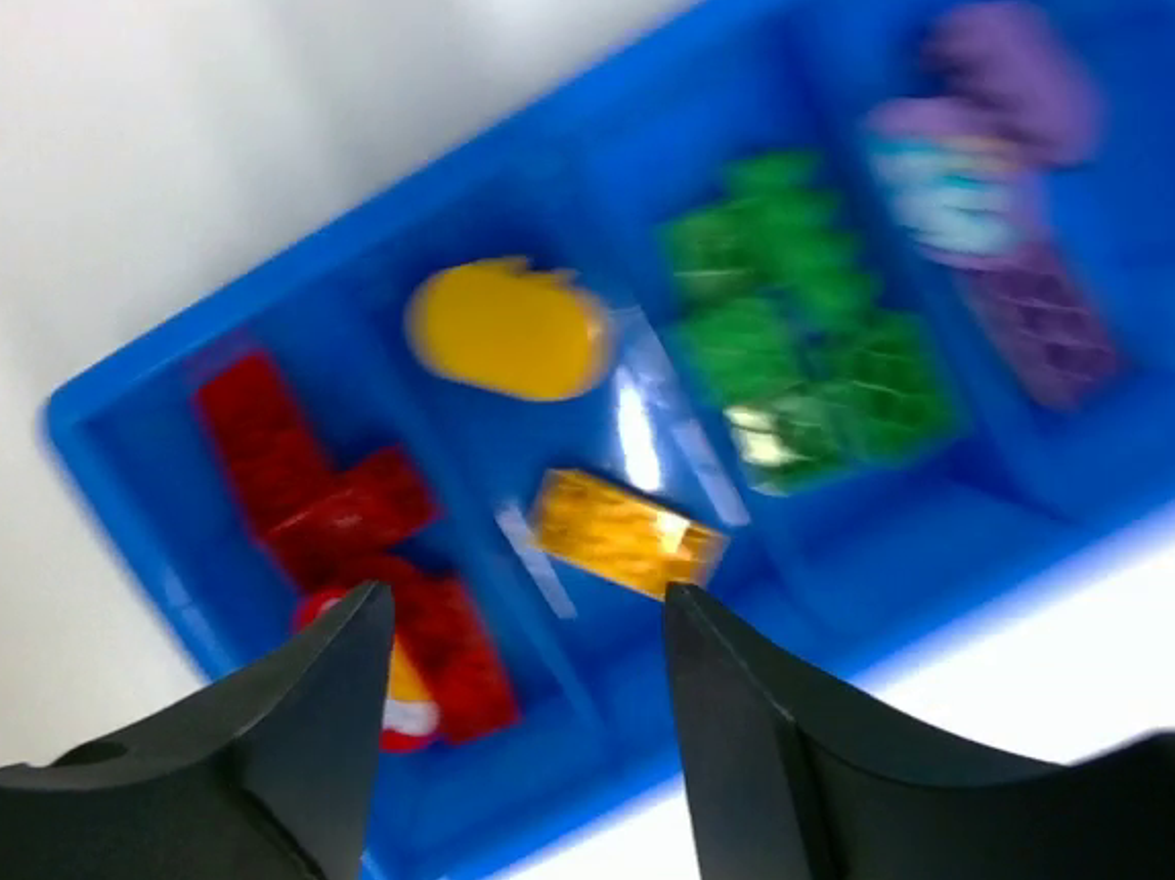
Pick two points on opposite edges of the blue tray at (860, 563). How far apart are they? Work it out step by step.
Actual span: about 19.1 cm
Edge pixels: (545, 98), (864, 666)
Span in pixels = sqrt((864 - 545)^2 + (666 - 98)^2) = 651 px
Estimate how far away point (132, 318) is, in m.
0.30
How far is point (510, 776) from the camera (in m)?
0.29
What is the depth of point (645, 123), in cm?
28.7
